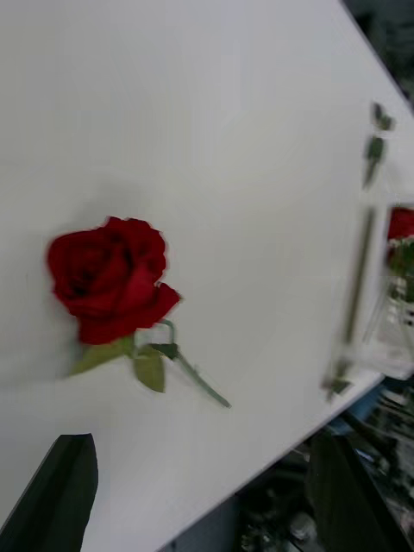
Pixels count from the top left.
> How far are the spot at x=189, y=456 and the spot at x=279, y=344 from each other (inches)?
roughly 8.2 in
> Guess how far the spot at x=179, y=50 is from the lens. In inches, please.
roughly 11.6 in
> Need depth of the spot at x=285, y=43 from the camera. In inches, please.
roughly 15.8 in
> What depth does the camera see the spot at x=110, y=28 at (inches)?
roughly 9.8 in
